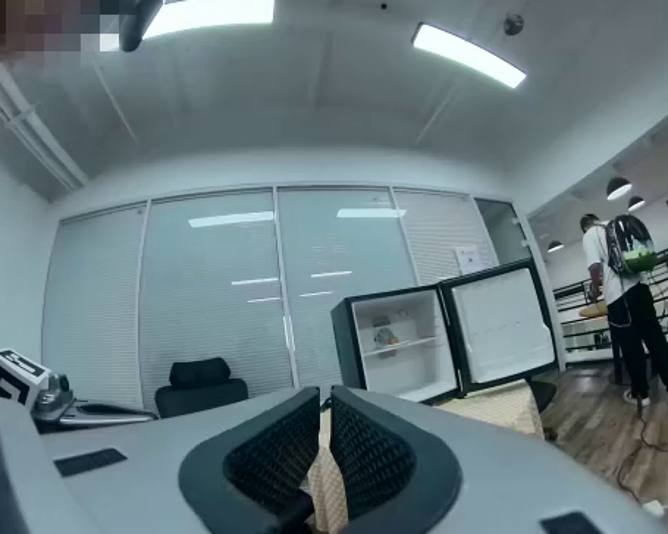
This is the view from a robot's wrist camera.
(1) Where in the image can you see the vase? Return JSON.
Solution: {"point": null}
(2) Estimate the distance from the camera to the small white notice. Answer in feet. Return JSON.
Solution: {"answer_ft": 6.8}
